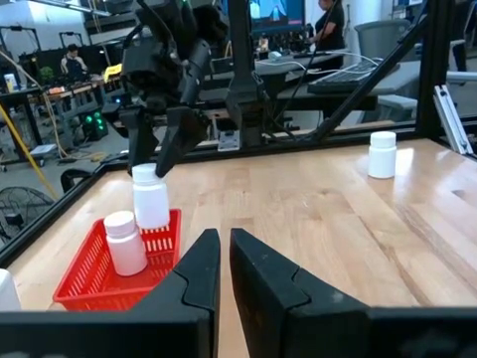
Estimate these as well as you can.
How much should the hand move up or down, in its own frame, to line up with the red basket at [107, 293]? Don't use digits.
Down thirteen centimetres
In which direction and by how much should the end effector translate sideways to align with the red basket at [107, 293]? Don't use digits.
Left eight centimetres
How far forward along the tool axis does the white pill bottle at [150, 187] sit relative to the gripper's fingertips? Don't use digits.
Twenty-four centimetres
State whether the white pill bottle at [150, 187] appears left or right of the gripper.
Left
Give the depth of the red basket at [107, 293] relative to the camera. Don't use digits.
Twenty-eight centimetres
